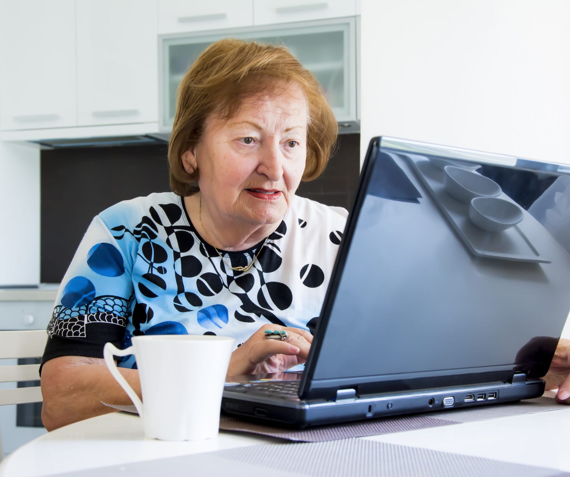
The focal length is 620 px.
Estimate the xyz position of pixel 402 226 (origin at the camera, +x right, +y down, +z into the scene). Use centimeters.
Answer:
(10, -1, 54)

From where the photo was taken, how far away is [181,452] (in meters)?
0.53

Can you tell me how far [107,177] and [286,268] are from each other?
234 cm

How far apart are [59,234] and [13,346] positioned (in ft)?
7.64

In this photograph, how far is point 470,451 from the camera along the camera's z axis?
54 centimetres

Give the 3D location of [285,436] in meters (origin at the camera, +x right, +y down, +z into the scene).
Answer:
(0.00, 0.18, 0.56)

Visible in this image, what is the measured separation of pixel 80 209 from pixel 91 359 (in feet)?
8.37

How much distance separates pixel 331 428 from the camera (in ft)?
1.99

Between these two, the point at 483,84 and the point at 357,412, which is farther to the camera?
the point at 483,84

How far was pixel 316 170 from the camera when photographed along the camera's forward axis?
1479 mm

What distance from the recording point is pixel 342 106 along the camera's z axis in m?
2.73

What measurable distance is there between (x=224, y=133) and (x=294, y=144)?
134 millimetres

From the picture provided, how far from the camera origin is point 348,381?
586 mm

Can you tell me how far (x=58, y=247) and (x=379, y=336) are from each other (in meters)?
3.09

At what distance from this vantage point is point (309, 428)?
0.60 m

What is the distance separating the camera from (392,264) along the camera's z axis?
0.55 meters

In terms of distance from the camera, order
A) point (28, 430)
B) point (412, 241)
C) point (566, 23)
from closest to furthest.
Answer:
1. point (412, 241)
2. point (566, 23)
3. point (28, 430)

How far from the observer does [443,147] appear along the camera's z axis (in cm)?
54

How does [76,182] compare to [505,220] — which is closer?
[505,220]

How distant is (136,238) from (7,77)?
2.33m

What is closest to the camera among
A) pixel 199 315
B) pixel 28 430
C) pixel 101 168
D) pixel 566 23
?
pixel 199 315

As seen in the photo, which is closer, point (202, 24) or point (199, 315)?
point (199, 315)

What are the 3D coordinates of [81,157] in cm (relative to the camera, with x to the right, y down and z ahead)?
(-111, -44, 338)
